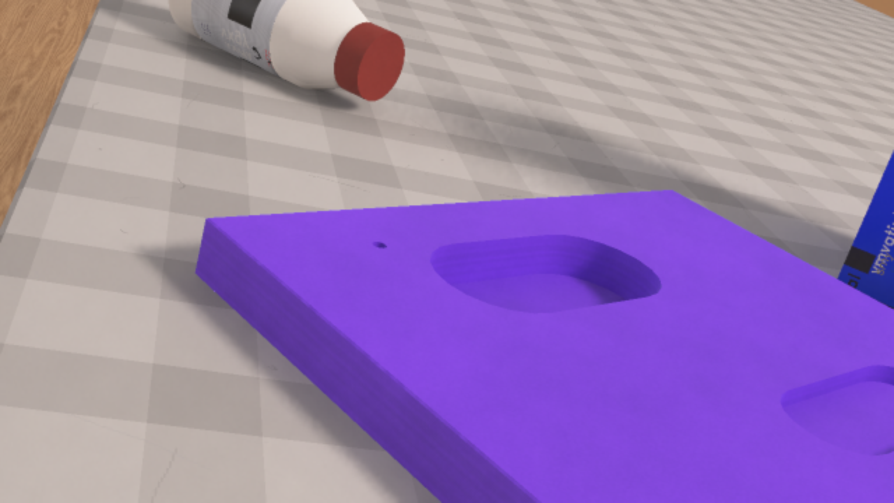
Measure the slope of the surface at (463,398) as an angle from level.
Approx. 0 degrees
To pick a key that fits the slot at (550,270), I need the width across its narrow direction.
Approx. 4 cm
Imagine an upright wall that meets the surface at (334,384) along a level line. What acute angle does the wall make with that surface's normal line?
Approx. 90 degrees
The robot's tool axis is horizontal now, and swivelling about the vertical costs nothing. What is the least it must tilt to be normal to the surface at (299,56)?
Approx. 12 degrees
